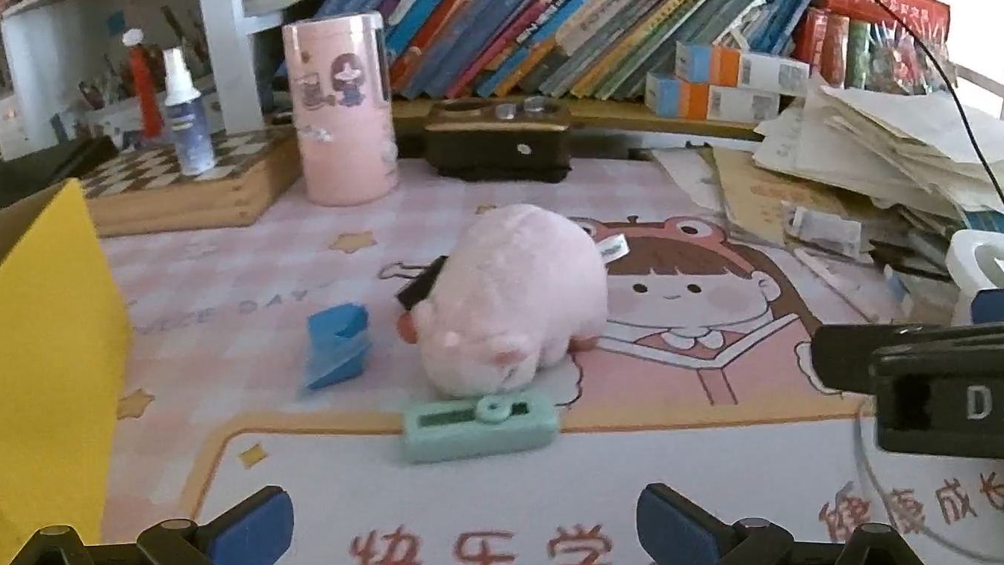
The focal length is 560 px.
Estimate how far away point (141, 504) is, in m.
0.225
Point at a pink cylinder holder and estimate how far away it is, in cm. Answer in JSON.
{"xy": [342, 107], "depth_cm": 41.0}
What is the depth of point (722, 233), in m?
0.400
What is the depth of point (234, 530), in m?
0.106
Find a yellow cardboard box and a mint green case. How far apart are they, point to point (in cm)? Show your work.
Yellow cardboard box: pixel (8, 379), depth ~ 16.3 cm
Mint green case: pixel (478, 427), depth ~ 23.7 cm
Difference in the image plane ~ 18.5 cm
Depth difference = 23.7 - 16.3 = 7.4 cm
Distance = sqrt(difference in the image plane**2 + depth difference**2) = sqrt(18.5**2 + 7.4**2) = 19.9 cm
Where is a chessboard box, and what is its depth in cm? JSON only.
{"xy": [199, 186], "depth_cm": 43.0}
